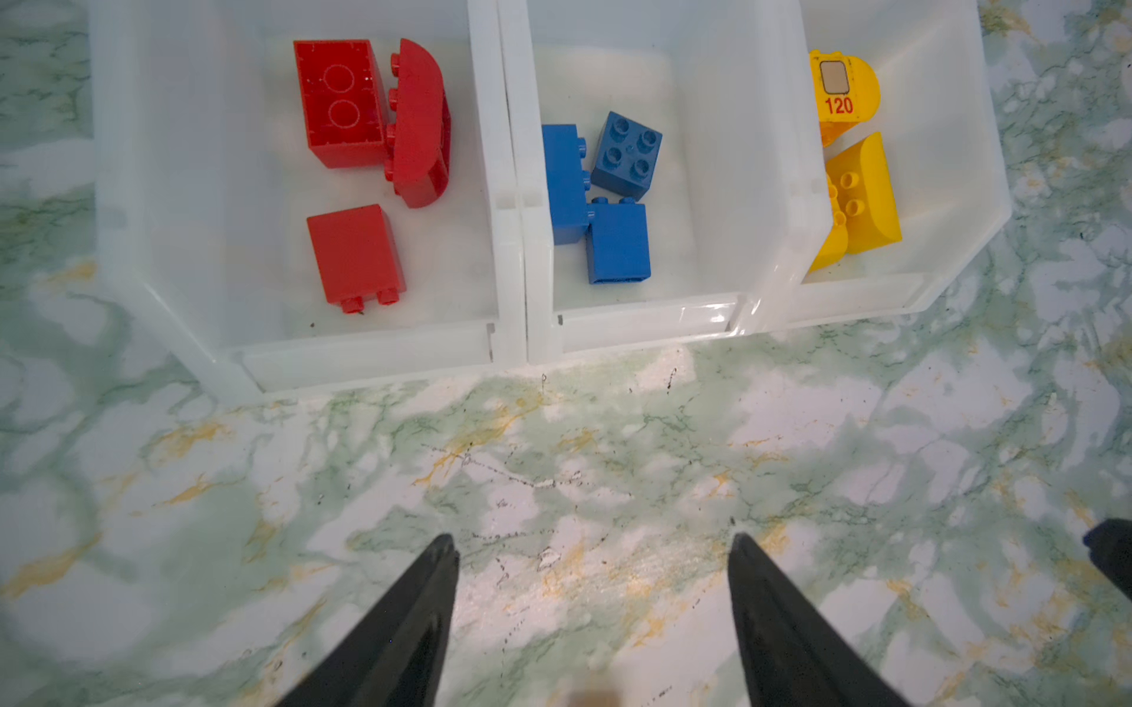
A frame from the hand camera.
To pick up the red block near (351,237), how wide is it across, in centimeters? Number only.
3.5
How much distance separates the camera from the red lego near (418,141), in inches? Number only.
7.1
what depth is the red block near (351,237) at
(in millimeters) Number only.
185
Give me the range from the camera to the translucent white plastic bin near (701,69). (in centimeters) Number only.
21.7
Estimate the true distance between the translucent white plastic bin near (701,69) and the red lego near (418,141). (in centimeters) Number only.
15.3
